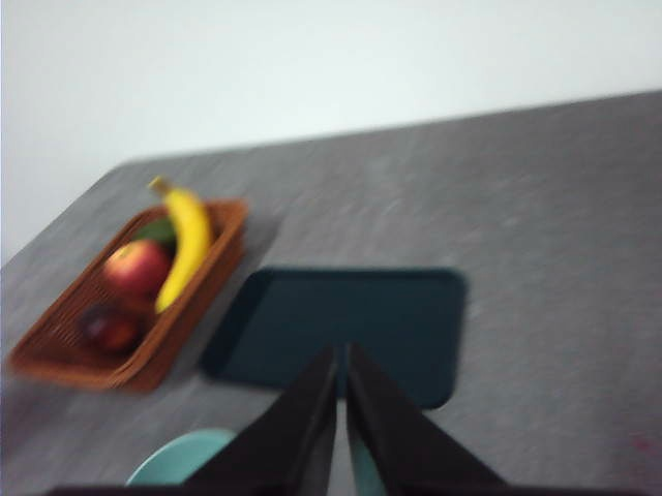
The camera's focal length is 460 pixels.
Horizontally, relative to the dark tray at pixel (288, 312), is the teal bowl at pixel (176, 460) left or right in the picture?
left
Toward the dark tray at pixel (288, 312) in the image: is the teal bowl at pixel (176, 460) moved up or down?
up
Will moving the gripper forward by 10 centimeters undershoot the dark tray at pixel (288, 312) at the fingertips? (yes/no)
yes
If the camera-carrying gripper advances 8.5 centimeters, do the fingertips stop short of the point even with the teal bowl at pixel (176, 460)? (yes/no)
yes
